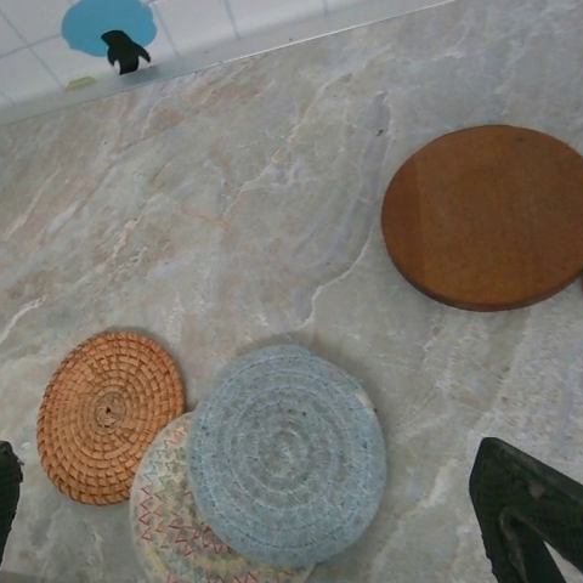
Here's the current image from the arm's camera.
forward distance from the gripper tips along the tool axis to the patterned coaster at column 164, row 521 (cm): 10.6
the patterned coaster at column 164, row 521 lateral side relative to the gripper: left
